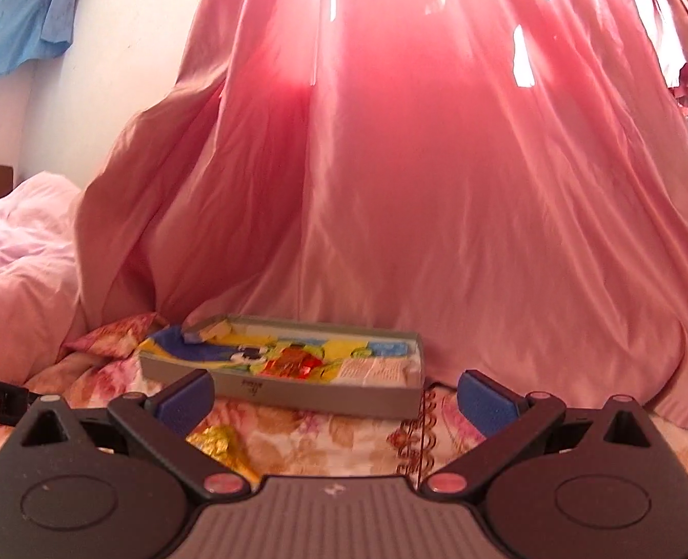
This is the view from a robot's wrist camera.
sensor-to-point (432, 28) distance: 0.637 m
line length point (40, 118) to point (114, 534): 1.658 m
farther target (point (641, 352), point (114, 534)): point (641, 352)
camera-to-point (40, 118) distance: 1.024 m
distance from camera to point (282, 266): 0.715 m
less depth (point (428, 126) vs point (263, 396)): point (263, 396)
